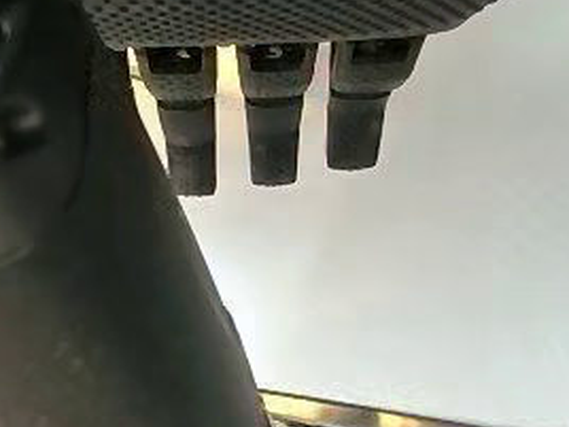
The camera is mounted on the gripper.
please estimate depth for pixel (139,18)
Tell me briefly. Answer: The range from the camera to pixel (139,18) is 7.5 centimetres.
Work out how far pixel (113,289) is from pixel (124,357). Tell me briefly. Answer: Going straight from pixel (113,289) to pixel (124,357) covers 0.8 centimetres.
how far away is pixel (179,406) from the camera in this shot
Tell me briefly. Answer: The range from the camera to pixel (179,406) is 7.0 centimetres.
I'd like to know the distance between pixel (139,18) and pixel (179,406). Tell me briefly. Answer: The direct distance between pixel (139,18) and pixel (179,406) works out to 4.4 centimetres.
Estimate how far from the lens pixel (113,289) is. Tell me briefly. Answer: Pixel (113,289) sits 6.1 centimetres from the camera.
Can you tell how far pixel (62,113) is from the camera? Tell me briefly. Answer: Relative to the camera, pixel (62,113) sits at a depth of 5.5 centimetres.
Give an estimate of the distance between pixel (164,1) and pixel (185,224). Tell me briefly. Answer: Pixel (185,224) lies at a distance from pixel (164,1) of about 2.3 centimetres.
